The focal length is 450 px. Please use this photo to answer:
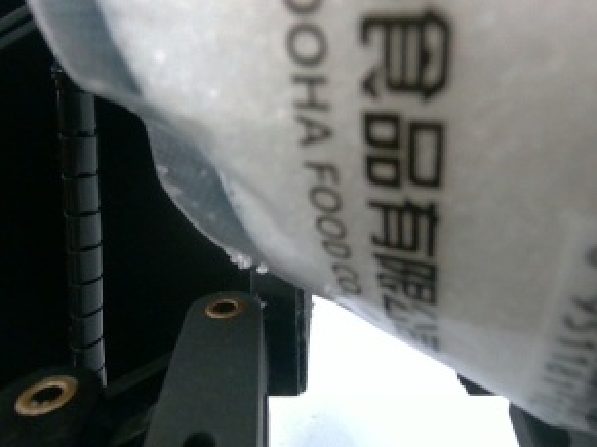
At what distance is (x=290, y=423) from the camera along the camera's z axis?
28.5 cm

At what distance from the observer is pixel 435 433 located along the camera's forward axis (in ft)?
0.743

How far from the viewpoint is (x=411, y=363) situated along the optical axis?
268 mm

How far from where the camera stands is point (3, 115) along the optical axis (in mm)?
752

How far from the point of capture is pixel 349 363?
295 millimetres

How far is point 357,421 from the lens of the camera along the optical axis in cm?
25.9

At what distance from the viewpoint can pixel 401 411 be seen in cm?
24.7

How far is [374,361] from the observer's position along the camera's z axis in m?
0.284
